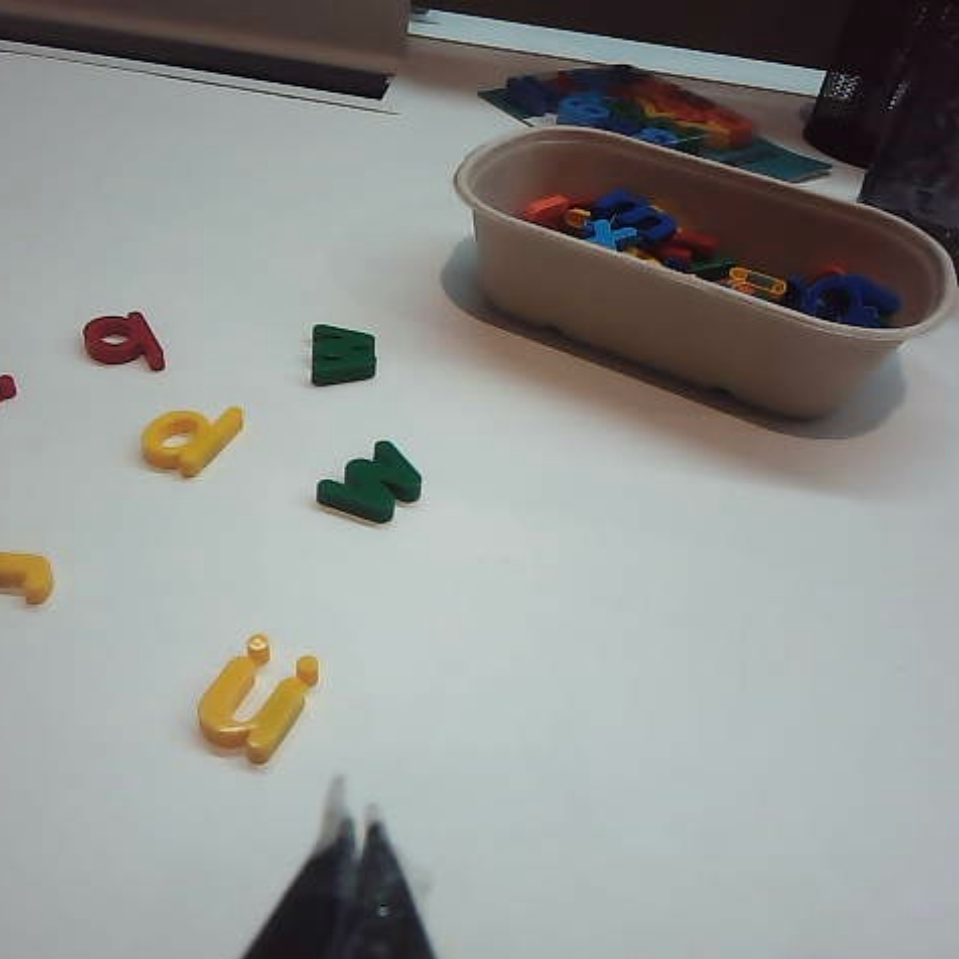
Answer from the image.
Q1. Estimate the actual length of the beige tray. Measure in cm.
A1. I make the beige tray about 15.5 cm.

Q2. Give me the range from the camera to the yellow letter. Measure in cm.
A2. Somewhere near 22.3 cm.

